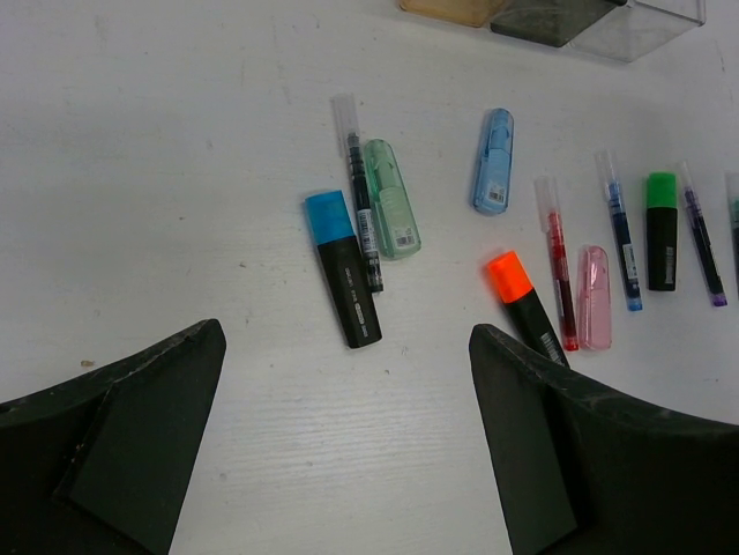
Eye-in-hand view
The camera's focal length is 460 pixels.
The picture puts point column 468, row 496 at a depth of 327 millimeters.
The picture puts point column 86, row 228 at a depth of 266 millimeters.
The picture puts point column 296, row 220 at a depth of 305 millimeters.
The picture puts point column 127, row 473 at a depth of 91 millimeters.
The picture puts point column 301, row 324 at a depth of 300 millimeters.
